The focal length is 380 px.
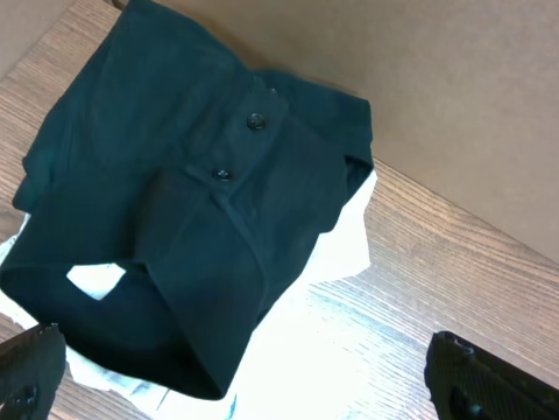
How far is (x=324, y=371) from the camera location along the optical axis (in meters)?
0.37

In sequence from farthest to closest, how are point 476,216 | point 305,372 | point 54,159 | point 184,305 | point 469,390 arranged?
1. point 476,216
2. point 305,372
3. point 54,159
4. point 184,305
5. point 469,390

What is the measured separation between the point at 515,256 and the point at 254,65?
1.208 ft

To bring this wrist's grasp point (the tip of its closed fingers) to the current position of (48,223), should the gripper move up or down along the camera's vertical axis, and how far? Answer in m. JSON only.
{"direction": "up", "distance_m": 0.026}

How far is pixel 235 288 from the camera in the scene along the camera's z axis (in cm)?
23.3

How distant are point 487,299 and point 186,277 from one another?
0.36 m

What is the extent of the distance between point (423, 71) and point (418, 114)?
0.05 m

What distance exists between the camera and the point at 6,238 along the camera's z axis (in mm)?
333

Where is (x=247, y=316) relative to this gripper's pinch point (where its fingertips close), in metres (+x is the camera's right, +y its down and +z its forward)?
(-0.011, 0.032, 0.140)

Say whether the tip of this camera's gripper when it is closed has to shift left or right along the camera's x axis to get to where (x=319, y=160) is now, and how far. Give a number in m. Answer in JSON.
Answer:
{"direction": "right", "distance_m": 0.035}

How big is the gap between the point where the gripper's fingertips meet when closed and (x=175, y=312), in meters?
0.13

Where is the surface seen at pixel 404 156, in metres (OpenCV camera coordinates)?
(0.132, -0.056, 0.416)

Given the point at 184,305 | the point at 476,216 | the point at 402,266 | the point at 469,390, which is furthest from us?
the point at 476,216

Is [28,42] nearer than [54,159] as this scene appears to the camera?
No

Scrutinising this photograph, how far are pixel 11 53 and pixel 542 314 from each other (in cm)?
64.0

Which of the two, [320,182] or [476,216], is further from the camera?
[476,216]

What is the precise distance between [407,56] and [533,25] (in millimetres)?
81

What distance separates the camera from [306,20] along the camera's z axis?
30.4cm

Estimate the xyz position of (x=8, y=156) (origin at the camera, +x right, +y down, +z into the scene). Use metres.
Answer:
(-0.270, -0.053, 0.354)

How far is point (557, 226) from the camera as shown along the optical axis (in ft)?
1.31

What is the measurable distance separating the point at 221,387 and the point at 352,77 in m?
0.27

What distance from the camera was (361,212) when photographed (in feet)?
1.15

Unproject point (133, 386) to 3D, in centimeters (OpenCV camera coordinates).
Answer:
(-9.9, 12.0, 24.8)

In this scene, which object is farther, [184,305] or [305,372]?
[305,372]

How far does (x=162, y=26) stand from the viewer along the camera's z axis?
0.26m

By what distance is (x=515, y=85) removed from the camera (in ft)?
0.89

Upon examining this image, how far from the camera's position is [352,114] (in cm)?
31.8
